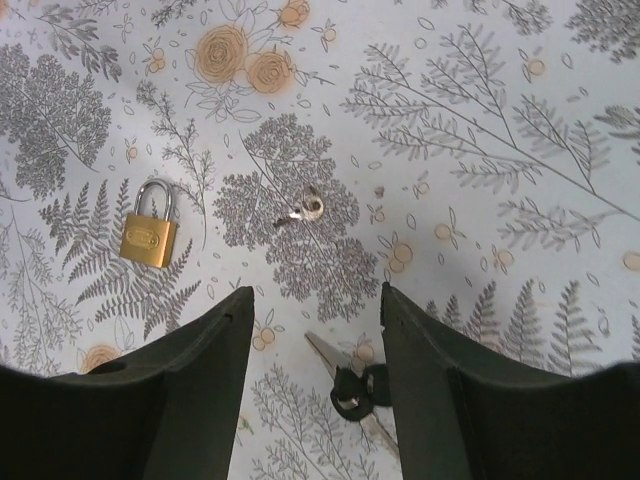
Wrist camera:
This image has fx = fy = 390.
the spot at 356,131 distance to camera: 22.9 cm.
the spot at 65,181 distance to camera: 29.9 cm.
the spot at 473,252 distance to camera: 20.6 cm.
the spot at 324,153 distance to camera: 23.5 cm.
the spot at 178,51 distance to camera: 27.1 cm.
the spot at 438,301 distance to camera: 21.1 cm.
